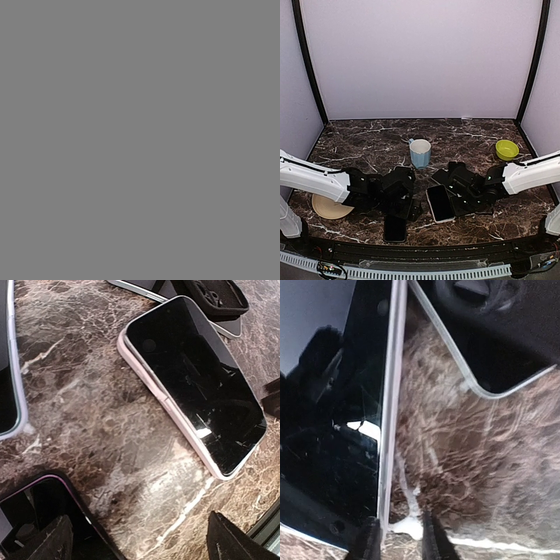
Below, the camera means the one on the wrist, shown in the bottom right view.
Question: Compute the distance along the gripper's forward axis from the finger tips to the phone seen at 320,398.
Answer: 1.2 inches

Question: Gripper aimed at the phone seen at 320,398, within 1 inch?
Answer: no

